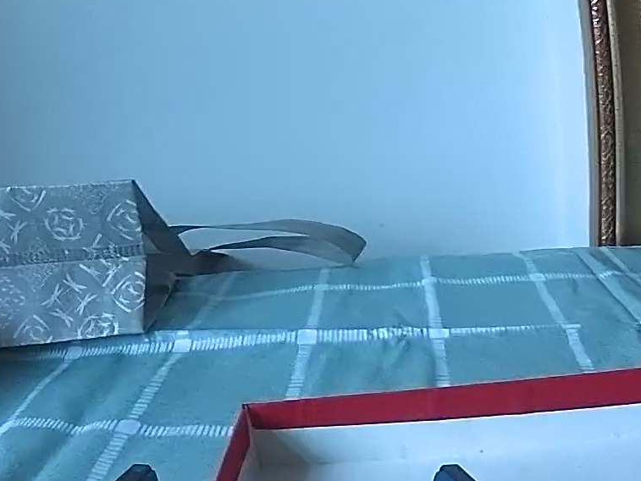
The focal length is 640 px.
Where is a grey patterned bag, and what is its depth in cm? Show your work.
Position in the image: (19, 263)
Opposite edges: (98, 183), (112, 334)
Size in pixels = √((112 - 98)² + (334 - 183)²) = 152 px
Physical size ≈ 11.3 cm
Distance = focal length · physical size / size in pixels = 640 · 11.3 / 152 = 47.6 cm
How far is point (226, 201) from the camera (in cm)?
73.2
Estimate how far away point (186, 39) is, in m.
0.667
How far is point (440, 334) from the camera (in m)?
0.421
